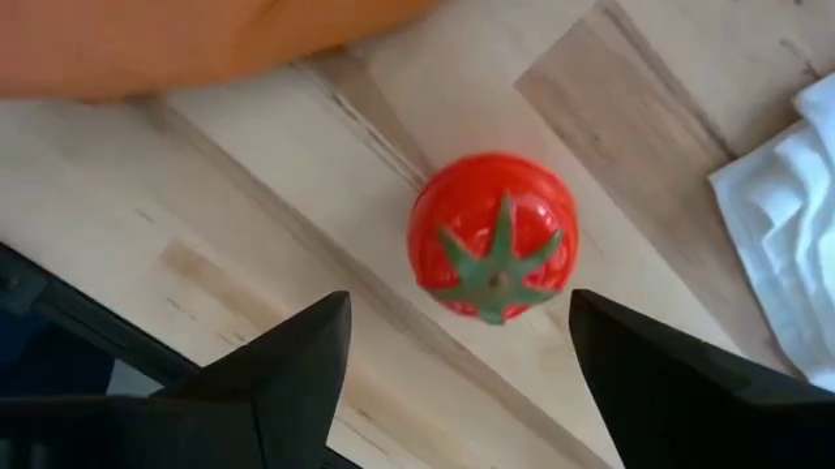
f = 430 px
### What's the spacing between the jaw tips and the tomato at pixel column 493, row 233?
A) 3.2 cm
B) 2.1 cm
B

